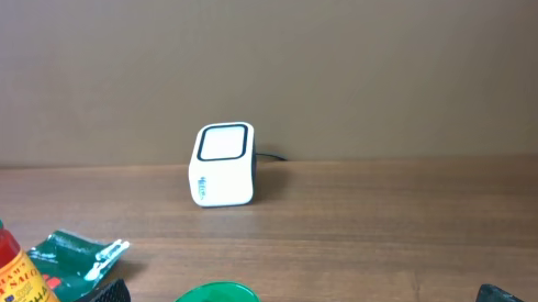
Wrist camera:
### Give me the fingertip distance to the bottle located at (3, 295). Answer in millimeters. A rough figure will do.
237

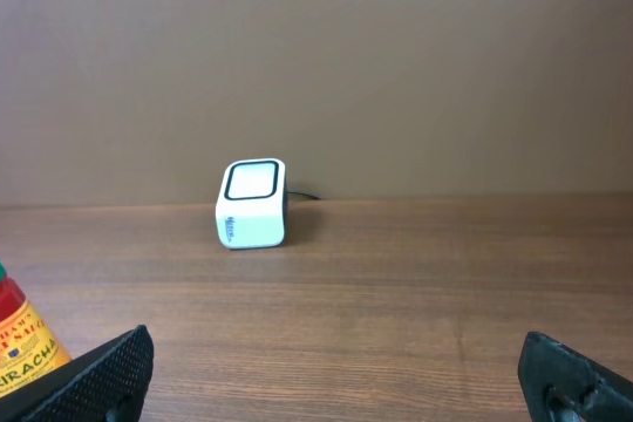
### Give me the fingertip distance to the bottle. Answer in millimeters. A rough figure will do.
239

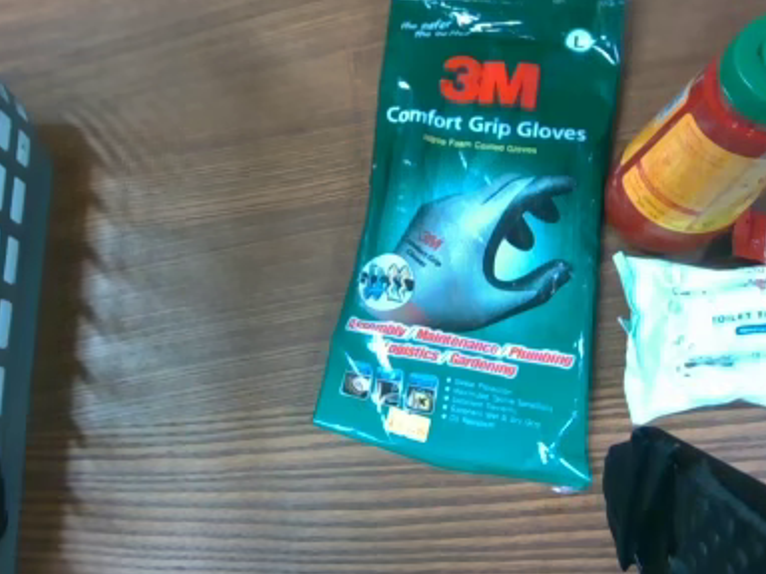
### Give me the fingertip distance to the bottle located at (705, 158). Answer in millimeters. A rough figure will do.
234

